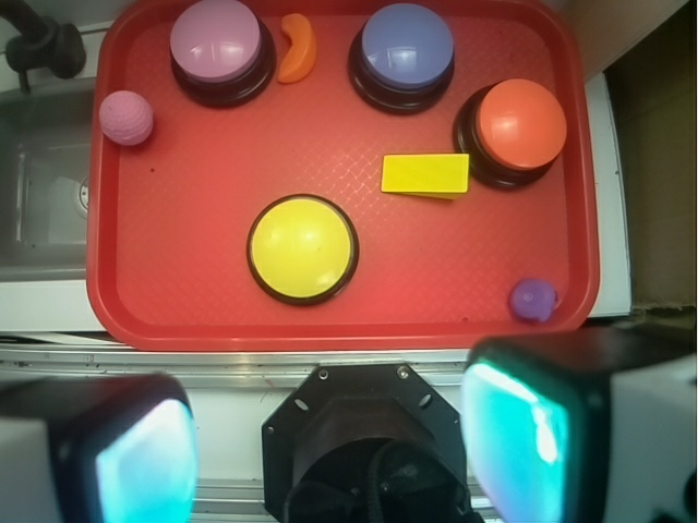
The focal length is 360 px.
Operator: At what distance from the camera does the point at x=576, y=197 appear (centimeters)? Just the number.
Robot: 29
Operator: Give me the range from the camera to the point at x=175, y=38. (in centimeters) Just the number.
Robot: 27
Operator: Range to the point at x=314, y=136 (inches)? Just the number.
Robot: 12
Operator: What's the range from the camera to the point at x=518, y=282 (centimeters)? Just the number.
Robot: 29
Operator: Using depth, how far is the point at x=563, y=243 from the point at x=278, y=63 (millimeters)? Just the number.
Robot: 284
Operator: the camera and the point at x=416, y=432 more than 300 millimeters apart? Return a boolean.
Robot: False
